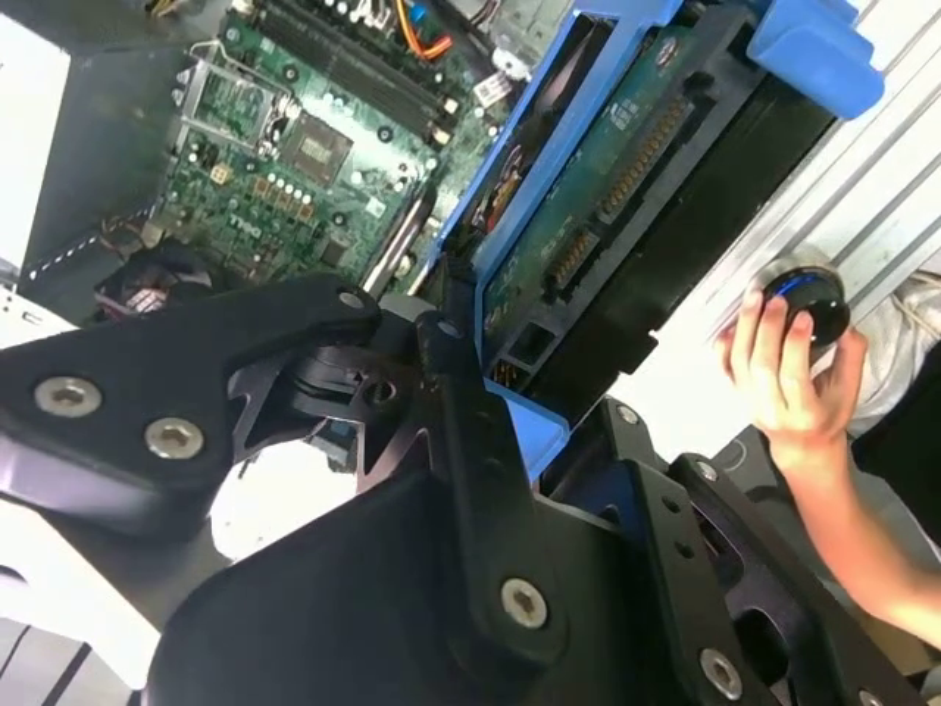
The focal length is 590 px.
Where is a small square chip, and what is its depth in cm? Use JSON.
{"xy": [315, 150], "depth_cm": 42.2}
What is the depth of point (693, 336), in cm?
50.4
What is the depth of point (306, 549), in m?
0.066
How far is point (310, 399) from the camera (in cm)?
10.3
